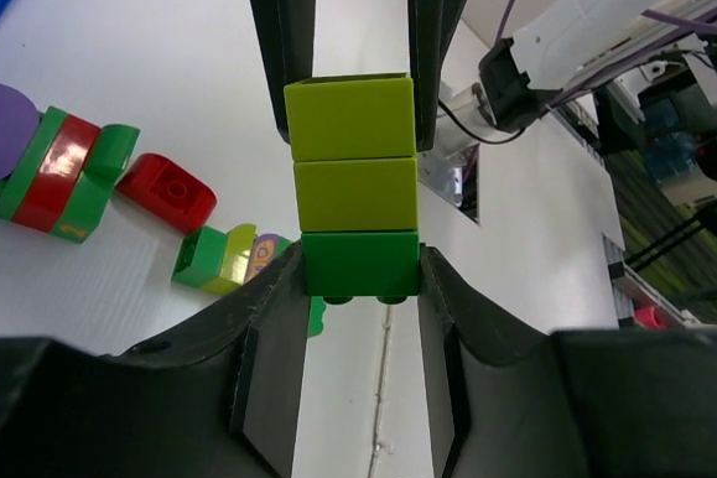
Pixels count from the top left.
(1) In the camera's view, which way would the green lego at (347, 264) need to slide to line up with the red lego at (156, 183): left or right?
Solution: Left.
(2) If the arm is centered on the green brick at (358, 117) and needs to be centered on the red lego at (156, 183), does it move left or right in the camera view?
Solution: Left.
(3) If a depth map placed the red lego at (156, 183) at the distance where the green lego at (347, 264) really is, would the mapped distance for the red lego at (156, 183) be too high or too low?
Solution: Too low.
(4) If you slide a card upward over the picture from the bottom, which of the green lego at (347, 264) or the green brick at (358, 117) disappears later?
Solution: The green brick.
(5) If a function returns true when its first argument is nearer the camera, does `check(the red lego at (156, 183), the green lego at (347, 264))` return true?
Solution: No.
